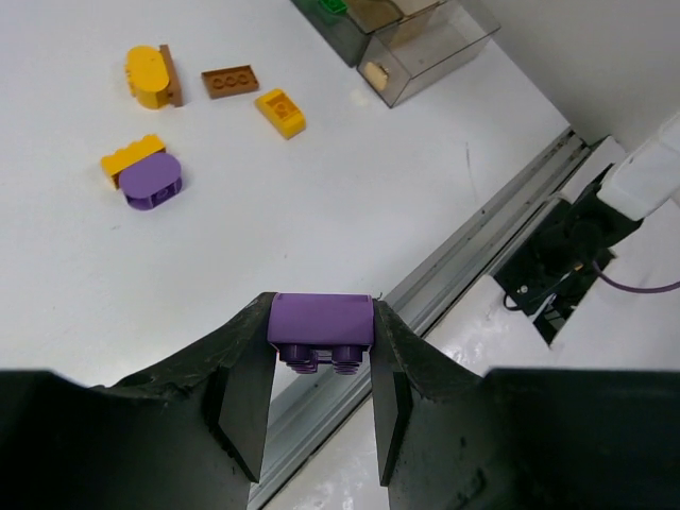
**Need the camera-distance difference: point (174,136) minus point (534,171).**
-17.4 cm

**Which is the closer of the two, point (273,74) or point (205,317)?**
Point (205,317)

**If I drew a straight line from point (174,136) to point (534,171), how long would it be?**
52.5 cm

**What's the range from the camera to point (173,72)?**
46.9 cm

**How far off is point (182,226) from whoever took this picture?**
44.5 cm

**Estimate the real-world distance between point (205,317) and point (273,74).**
32.9 cm

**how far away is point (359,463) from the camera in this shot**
41.7 cm

